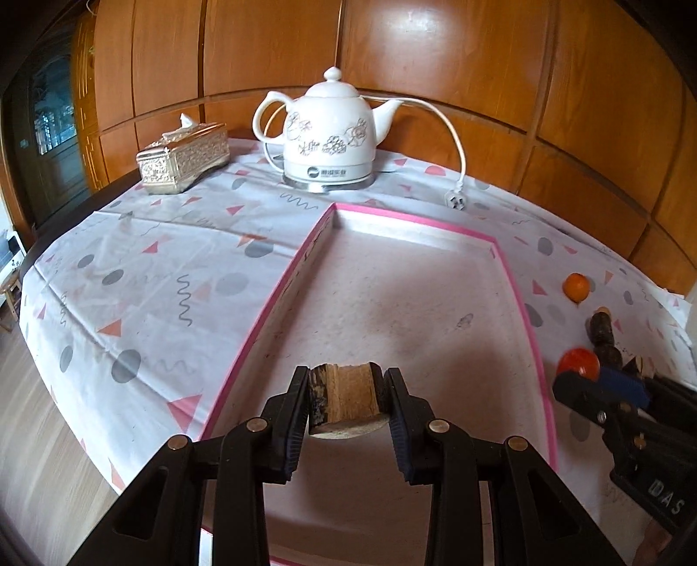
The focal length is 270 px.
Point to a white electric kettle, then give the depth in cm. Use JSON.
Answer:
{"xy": [329, 139], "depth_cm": 32.3}

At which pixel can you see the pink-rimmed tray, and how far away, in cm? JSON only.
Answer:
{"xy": [502, 268], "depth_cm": 23.1}

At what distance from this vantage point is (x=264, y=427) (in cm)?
7.7

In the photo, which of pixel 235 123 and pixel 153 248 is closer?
pixel 153 248

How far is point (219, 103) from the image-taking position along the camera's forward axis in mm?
481

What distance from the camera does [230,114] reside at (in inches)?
19.73

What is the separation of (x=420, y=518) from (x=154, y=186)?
0.60m

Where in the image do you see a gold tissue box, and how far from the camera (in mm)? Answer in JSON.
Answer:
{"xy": [183, 157], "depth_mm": 357}

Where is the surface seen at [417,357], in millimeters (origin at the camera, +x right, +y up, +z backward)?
(50, -39, -180)

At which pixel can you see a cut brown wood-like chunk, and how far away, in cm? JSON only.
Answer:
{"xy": [344, 403], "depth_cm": 9.3}

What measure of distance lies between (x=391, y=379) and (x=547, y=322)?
0.22 m

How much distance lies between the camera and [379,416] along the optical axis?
94 millimetres

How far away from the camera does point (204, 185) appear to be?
1.321 ft

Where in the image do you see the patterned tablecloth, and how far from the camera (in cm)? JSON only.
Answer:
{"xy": [153, 279], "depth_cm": 22.5}

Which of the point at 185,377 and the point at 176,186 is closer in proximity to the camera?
the point at 185,377

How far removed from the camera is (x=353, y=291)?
22.3 centimetres

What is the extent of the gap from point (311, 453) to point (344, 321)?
10.0 cm

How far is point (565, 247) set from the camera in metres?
0.32

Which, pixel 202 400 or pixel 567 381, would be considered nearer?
pixel 567 381

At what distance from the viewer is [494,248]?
252 millimetres

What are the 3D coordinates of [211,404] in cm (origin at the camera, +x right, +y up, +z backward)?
(-8.5, -6.4, -14.6)

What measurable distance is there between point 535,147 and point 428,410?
0.54m

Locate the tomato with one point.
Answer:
(578, 362)
